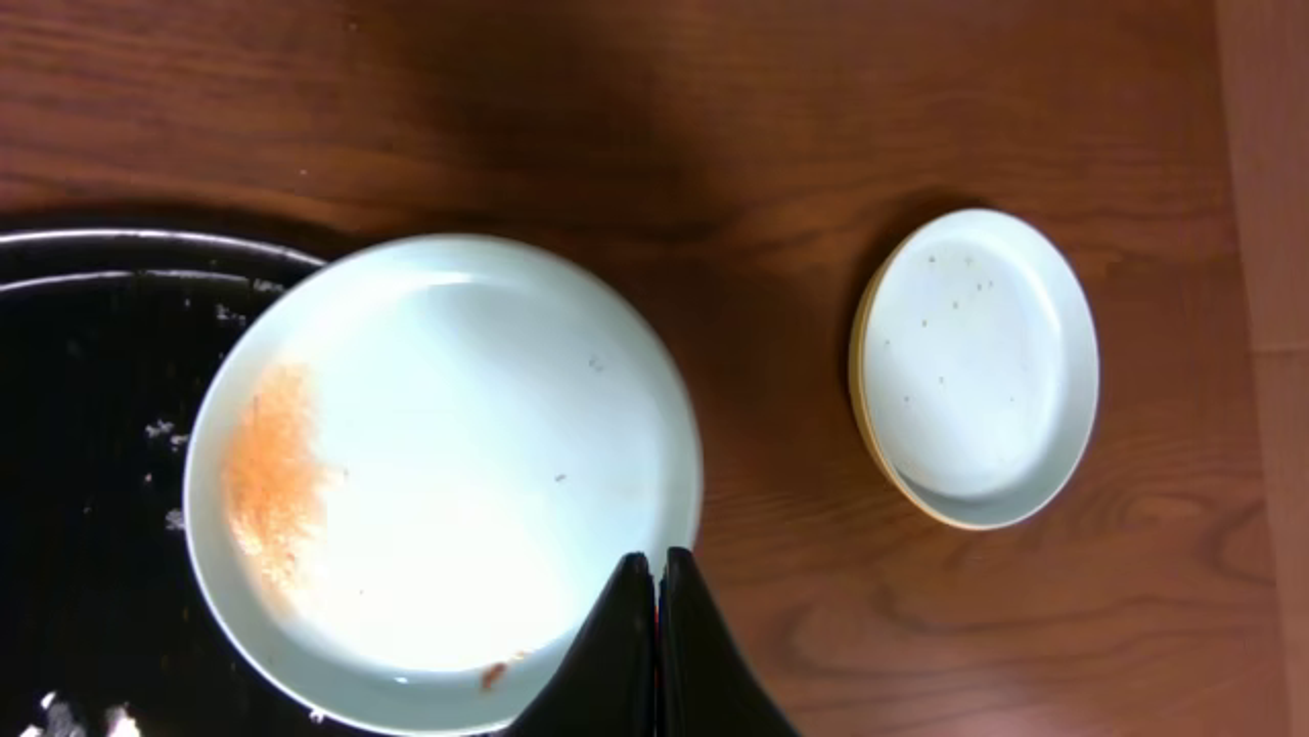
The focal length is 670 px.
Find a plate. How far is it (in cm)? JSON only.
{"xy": [442, 457], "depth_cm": 26.6}
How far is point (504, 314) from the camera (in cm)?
26.5
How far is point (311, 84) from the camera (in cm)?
27.9
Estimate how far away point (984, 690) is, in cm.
40.2
